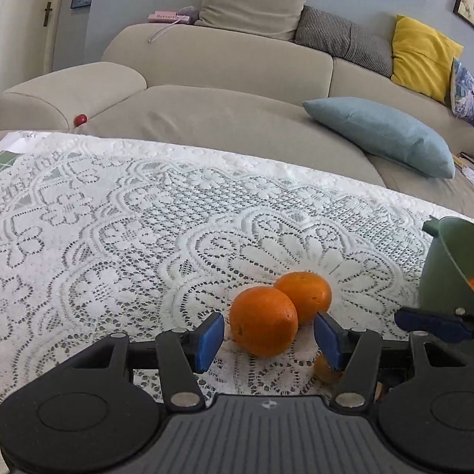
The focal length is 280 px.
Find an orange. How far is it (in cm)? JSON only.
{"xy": [263, 321], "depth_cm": 16.2}
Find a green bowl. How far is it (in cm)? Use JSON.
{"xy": [462, 252], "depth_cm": 29.0}
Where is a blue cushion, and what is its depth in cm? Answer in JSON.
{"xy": [380, 129], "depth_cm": 64.0}
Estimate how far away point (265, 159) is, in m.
0.454
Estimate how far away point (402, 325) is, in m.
0.177
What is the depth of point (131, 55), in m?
0.834
